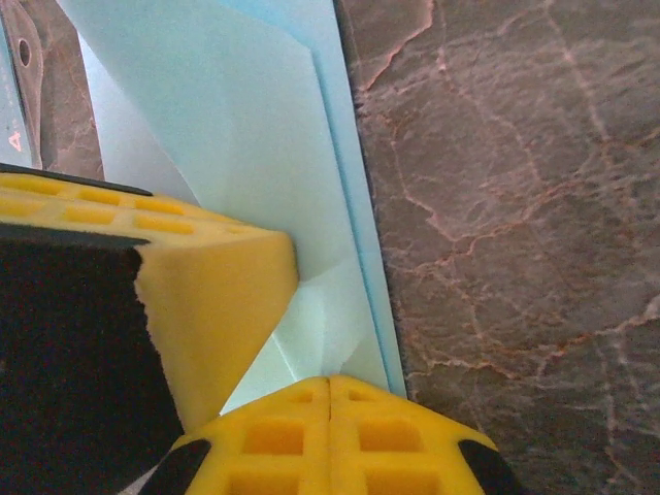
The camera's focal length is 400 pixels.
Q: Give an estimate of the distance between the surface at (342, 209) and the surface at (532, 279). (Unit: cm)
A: Somewhere around 3.7 cm.
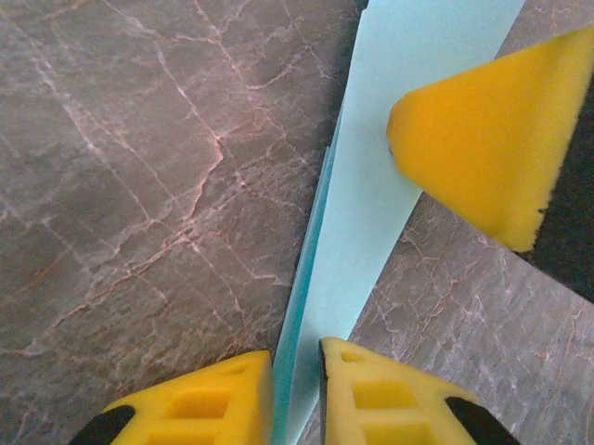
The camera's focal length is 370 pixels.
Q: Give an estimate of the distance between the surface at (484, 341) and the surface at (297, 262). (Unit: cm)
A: Somewhere around 10.4 cm.
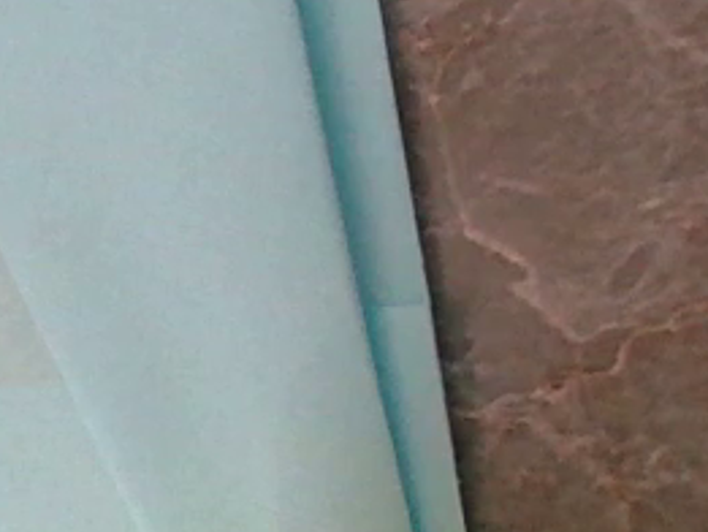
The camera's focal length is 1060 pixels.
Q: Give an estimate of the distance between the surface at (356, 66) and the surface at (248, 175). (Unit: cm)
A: Somewhere around 1.2 cm.
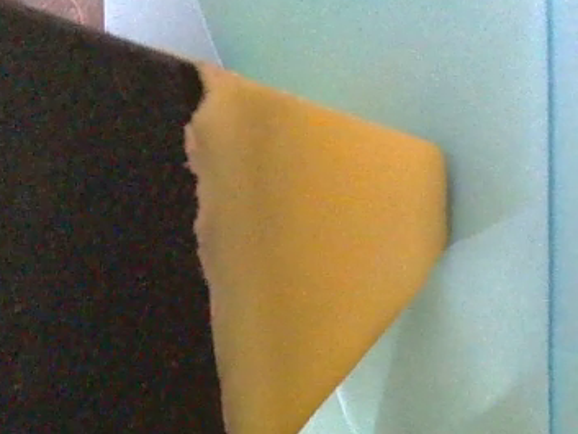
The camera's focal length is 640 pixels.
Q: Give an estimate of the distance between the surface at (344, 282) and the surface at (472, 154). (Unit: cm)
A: Somewhere around 2.7 cm.
